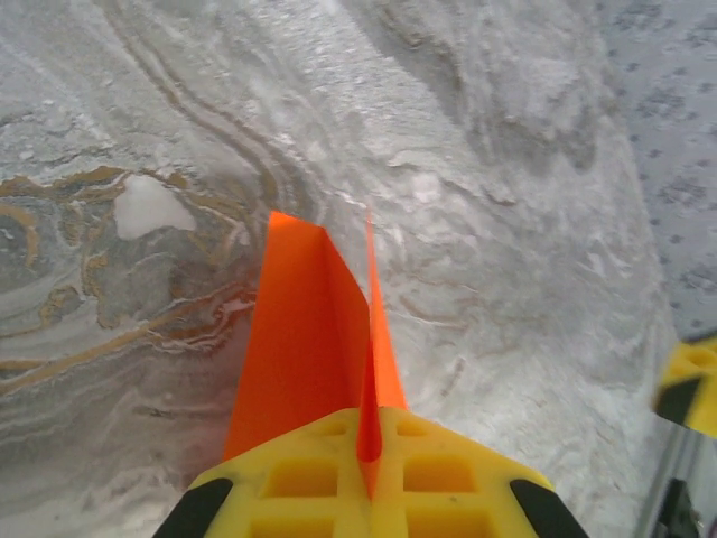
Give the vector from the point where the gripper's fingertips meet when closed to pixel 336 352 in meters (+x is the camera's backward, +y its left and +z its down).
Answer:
(-0.051, 0.010, -0.008)

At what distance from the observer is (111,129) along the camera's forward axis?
119 millimetres

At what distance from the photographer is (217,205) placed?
137 mm

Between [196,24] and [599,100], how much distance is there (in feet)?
1.524

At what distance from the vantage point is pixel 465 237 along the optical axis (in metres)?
0.235

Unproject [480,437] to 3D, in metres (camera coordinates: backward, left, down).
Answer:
(-0.215, -0.057, 0.082)

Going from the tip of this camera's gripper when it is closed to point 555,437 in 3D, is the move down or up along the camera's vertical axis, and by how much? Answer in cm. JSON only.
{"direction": "down", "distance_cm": 6.9}

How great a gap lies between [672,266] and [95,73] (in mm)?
672

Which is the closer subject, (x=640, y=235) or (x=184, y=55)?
(x=184, y=55)

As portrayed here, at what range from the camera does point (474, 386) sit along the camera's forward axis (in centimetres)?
21.9

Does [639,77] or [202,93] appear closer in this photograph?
[202,93]

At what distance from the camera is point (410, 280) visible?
19.7 centimetres

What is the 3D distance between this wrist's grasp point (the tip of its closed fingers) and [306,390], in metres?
0.048

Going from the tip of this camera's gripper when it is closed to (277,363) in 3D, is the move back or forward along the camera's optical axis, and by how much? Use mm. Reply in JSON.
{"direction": "forward", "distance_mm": 43}

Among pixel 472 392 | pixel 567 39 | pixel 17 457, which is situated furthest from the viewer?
pixel 567 39

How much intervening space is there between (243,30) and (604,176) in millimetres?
397

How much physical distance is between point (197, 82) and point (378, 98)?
89 mm

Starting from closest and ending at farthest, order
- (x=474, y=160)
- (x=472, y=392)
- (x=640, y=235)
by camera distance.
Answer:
(x=472, y=392) < (x=474, y=160) < (x=640, y=235)

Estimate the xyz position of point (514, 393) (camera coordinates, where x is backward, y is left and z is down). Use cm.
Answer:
(-24.5, -8.4, 6.9)

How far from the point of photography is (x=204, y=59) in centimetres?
14.2

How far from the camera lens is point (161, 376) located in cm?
11.8

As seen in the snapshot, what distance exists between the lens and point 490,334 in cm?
23.7

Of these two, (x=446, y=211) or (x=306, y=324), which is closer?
(x=306, y=324)

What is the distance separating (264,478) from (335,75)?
16.5cm

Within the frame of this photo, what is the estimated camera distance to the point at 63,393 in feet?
0.333

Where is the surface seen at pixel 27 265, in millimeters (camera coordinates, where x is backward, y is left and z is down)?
(-101, 78, -1)

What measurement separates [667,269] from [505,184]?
444mm
